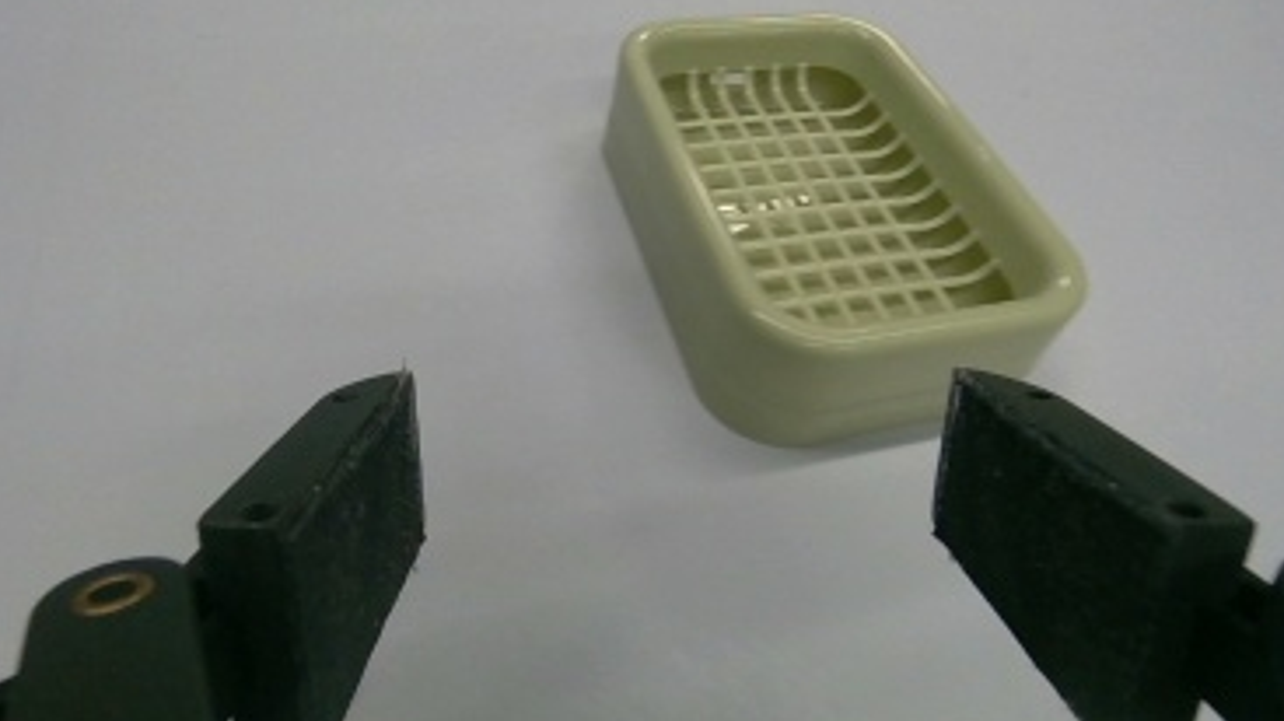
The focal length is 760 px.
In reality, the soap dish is 91mm wide.
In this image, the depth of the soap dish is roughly 195mm.
